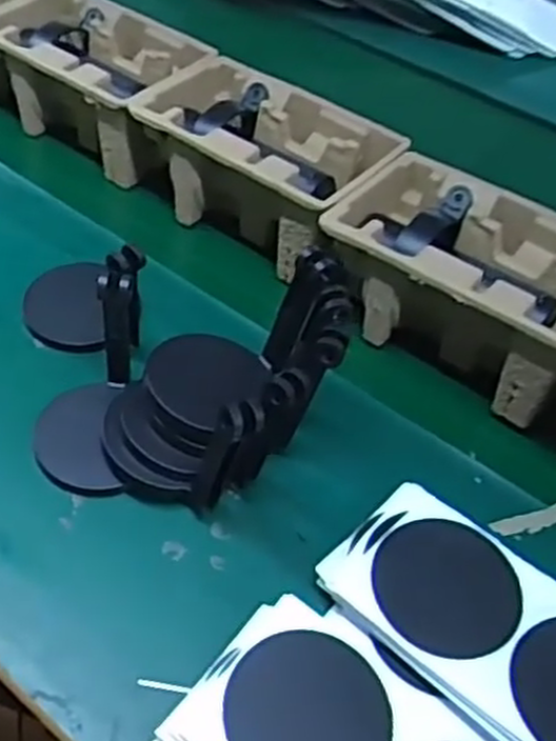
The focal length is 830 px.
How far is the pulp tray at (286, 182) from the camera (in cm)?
78.9
